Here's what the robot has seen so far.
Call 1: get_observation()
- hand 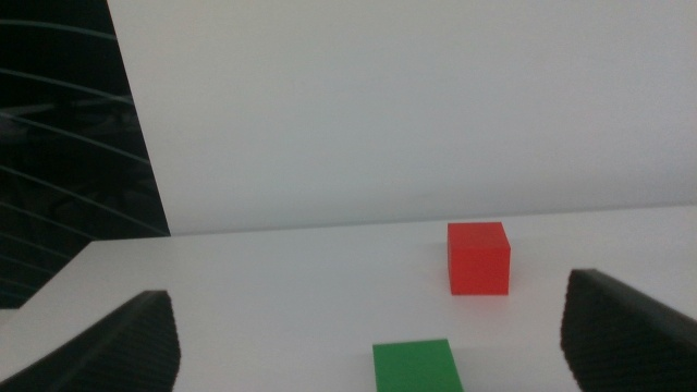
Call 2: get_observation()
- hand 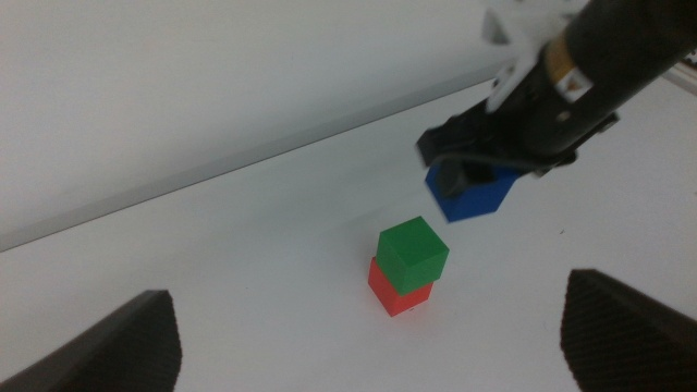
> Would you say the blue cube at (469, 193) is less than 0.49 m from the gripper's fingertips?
yes
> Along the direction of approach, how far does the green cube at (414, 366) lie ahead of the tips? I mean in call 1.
0.142 m
